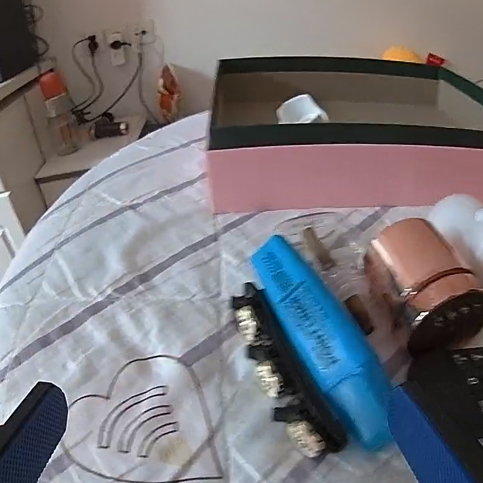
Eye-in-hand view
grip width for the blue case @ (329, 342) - 3 cm
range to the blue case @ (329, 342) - 14 cm
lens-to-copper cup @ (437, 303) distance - 13 cm
